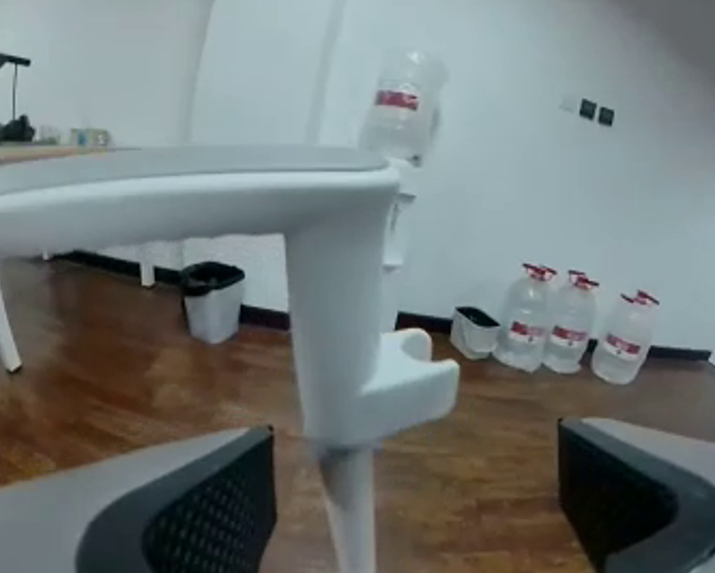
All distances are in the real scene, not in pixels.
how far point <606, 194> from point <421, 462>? I'd say 159 cm.
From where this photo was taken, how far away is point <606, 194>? Depth: 137 cm.
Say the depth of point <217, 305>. Close to 130 cm.
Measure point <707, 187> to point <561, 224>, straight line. Estimated: 111 cm.
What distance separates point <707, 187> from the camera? That's 124 cm.
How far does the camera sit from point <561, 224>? Point <561, 224> sits about 146 cm away.
